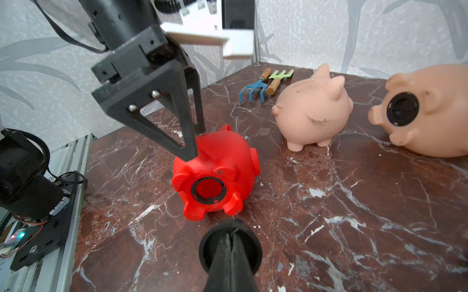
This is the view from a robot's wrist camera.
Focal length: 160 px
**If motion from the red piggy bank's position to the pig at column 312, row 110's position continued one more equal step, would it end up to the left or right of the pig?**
Right

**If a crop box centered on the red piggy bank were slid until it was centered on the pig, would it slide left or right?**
Right

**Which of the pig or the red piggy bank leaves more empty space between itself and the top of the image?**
The red piggy bank

